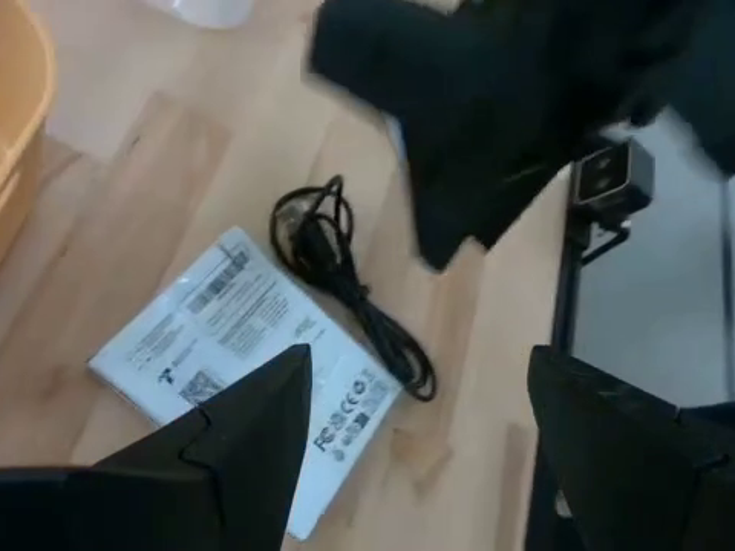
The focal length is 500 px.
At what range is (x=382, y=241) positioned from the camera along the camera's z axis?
285mm

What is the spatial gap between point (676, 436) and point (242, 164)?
23.1 cm

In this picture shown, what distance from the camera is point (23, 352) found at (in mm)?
190

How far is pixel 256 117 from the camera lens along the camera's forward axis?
266 mm

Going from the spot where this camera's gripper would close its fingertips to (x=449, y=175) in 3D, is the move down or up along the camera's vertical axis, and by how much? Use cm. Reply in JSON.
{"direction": "up", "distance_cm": 5.7}

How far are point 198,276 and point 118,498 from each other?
0.19 metres

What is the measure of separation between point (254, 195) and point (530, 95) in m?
0.16

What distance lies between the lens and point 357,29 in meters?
0.12

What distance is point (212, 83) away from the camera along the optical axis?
0.847 feet

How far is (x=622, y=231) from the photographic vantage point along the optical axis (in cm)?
34.4

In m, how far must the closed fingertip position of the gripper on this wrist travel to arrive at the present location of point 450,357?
0.18

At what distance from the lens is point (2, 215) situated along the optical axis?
158mm

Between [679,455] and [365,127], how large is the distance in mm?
268

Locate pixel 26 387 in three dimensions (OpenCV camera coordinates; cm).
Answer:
(-12.9, 4.3, 18.8)

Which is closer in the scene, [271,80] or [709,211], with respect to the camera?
[271,80]

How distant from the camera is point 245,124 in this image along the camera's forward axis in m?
0.26

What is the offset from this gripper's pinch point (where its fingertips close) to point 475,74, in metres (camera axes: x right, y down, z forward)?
(0.013, -0.067, 0.006)

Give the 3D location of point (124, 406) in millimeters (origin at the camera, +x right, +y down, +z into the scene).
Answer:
(-99, 53, 203)

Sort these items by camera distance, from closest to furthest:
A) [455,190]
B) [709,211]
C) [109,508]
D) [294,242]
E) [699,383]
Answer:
1. [109,508]
2. [455,190]
3. [294,242]
4. [699,383]
5. [709,211]

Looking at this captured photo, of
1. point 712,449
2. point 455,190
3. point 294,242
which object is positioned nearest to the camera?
point 712,449

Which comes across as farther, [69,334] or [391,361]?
[391,361]

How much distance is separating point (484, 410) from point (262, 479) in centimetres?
23.5

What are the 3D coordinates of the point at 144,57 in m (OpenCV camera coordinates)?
(-0.109, -0.107, 0.243)

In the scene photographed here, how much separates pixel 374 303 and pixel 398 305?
17mm

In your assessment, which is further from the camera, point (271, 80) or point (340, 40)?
point (271, 80)

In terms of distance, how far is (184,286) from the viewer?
0.22 m

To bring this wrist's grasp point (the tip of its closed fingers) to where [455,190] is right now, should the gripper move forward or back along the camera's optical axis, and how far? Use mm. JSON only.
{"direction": "forward", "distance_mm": 75}
